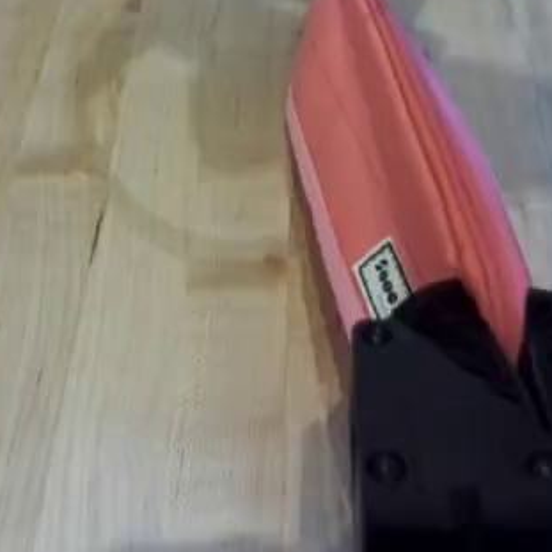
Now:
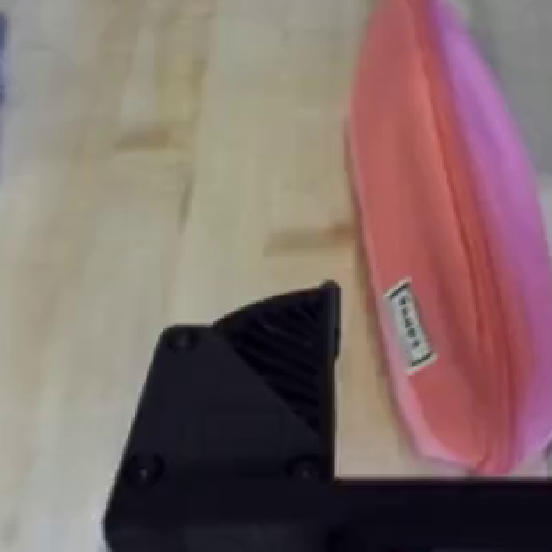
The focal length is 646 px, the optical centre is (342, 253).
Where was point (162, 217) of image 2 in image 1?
[70, 250]
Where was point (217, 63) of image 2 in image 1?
[135, 81]
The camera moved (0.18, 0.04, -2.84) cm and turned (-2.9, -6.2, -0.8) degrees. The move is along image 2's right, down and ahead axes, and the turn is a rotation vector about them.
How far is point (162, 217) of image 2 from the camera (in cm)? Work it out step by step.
Same point in image 1: (70, 250)
Lens distortion: small
Corrected for the turn = (70, 250) rotated by (2.9, 6.2, 0.8) degrees = (149, 215)
Disparity in x = 149 - 162 = -13 px
Pixels from centre = 149 - 342 = -193 px
Depth = (focal length * move right - pixels from centre * move ahead) / disparity = (646 * 0.18 - (-193) * (-2.84)) / (-13) = (116.28 - 548.12) / (-13) = -431.84 / (-13) = 33.2 cm
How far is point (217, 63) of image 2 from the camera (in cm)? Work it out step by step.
Same point in image 1: (135, 81)
Lens distortion: small
Corrected for the turn = (135, 81) rotated by (2.9, 6.2, 0.8) degrees = (210, 48)
Disparity in y = 48 - 63 = -15 px
Pixels from centre = 48 - 253 = -205 px
Depth = (focal length * move down - pixels from centre * move ahead) / disparity = (646 * 0.04 - (-205) * (-2.84)) / (-15) = (25.84 - 582.2) / (-15) = -556.36 / (-15) = 37.1 cm
